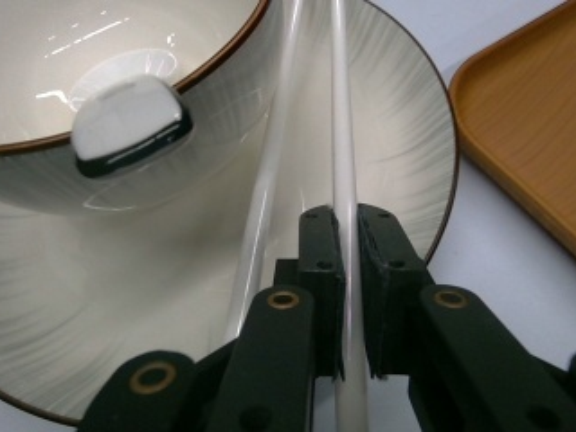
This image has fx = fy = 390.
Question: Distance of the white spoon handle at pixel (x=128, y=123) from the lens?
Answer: 0.056m.

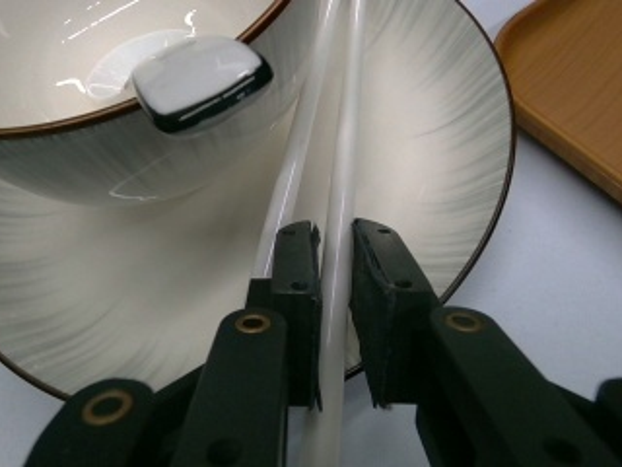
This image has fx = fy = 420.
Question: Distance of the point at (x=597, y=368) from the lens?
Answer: 0.120m.

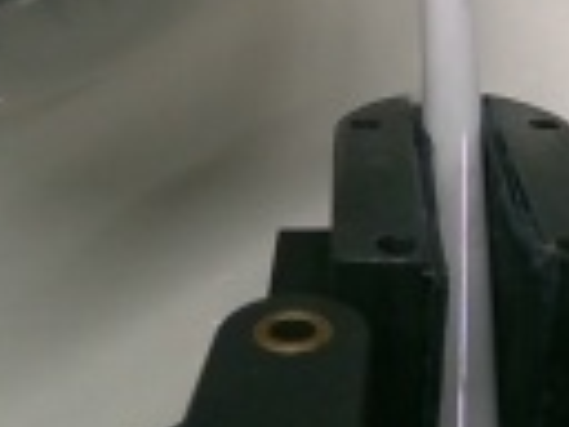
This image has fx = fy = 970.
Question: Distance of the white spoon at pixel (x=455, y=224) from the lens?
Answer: 0.083m.

